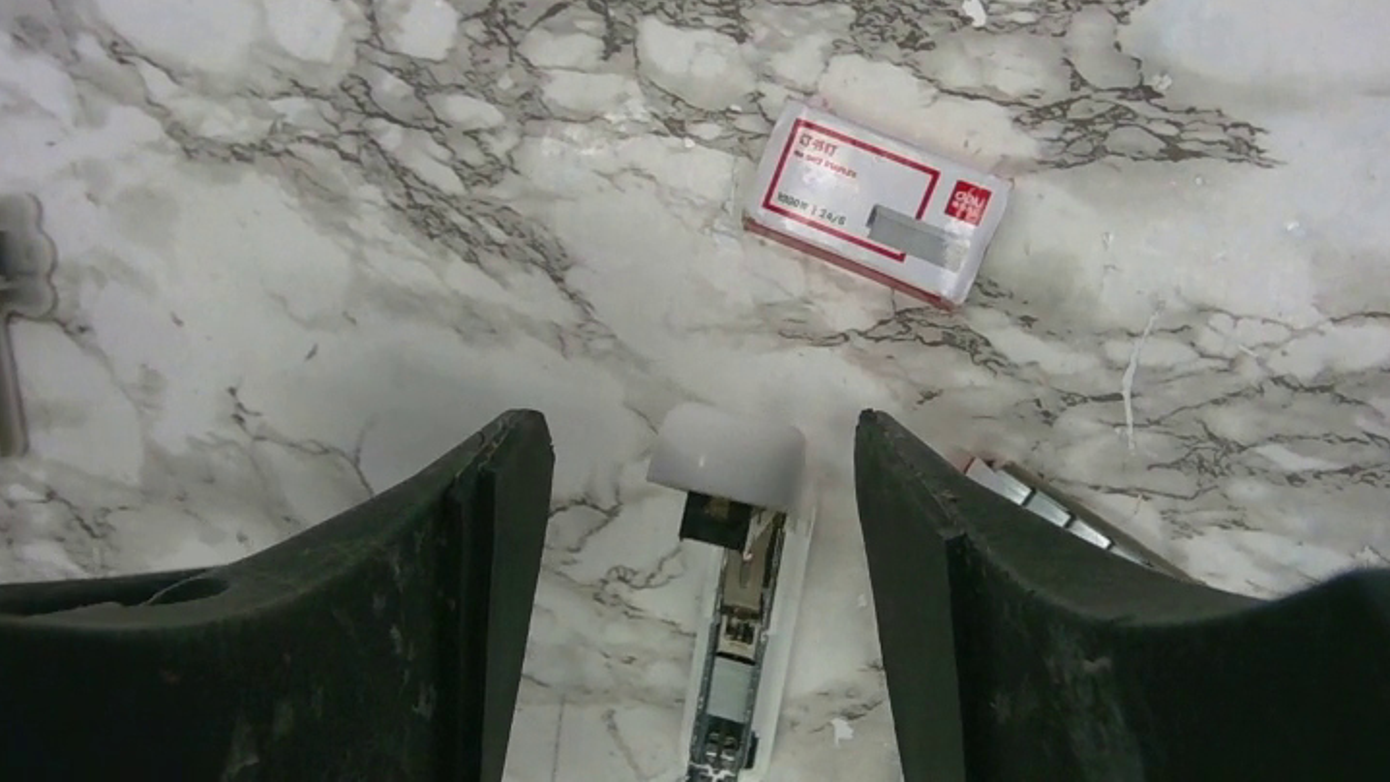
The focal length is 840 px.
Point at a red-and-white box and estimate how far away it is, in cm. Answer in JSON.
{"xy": [864, 200], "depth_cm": 23.5}
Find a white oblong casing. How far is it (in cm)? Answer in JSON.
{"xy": [726, 453], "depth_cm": 14.6}
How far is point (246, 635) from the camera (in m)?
0.056
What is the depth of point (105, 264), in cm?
30.1
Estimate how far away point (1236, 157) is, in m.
0.231
